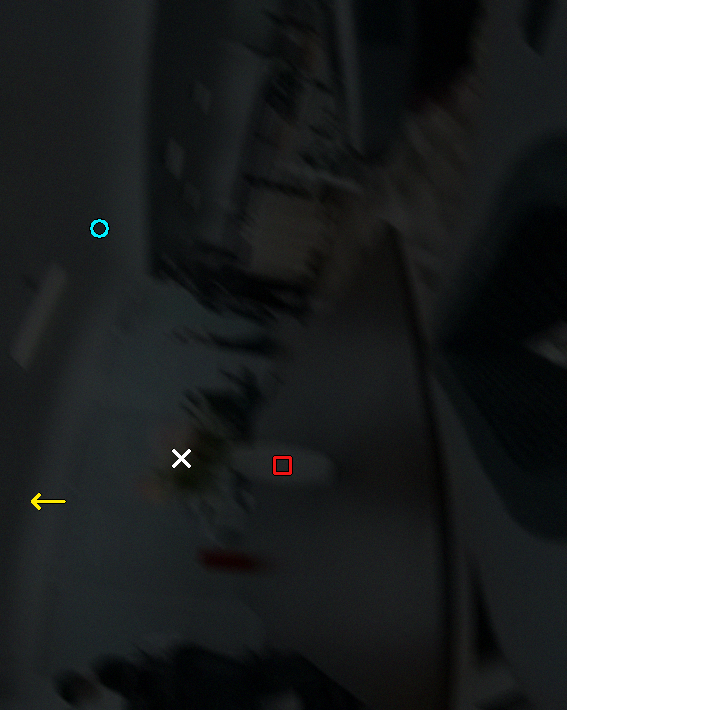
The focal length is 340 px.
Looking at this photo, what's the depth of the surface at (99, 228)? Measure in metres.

4.24

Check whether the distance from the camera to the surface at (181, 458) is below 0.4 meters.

No

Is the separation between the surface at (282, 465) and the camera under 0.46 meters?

No

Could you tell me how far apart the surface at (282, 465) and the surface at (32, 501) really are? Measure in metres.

4.10

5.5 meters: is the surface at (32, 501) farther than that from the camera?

No

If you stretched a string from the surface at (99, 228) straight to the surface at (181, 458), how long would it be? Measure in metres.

4.85

